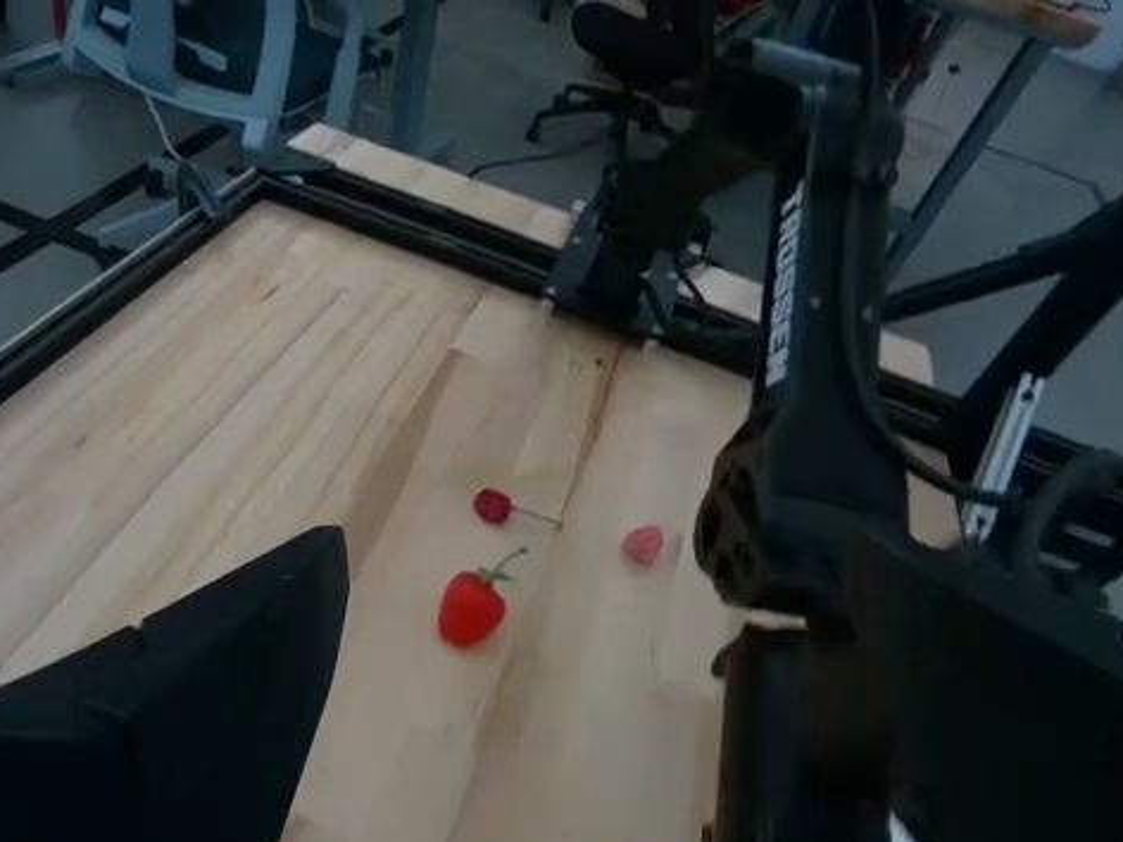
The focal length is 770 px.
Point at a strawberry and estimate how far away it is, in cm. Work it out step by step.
Pixel: (472, 607)
Opposite edges: (449, 583), (505, 602)
Apparent span = √((505 − 449)² + (602 − 583)²) = 59 px
True span ≈ 3.7 cm
Distance = focal length × true span / apparent span = 770 × 3.7 / 59 = 48.3 cm
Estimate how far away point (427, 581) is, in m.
0.509
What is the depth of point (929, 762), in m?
0.089
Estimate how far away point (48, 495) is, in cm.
48.3
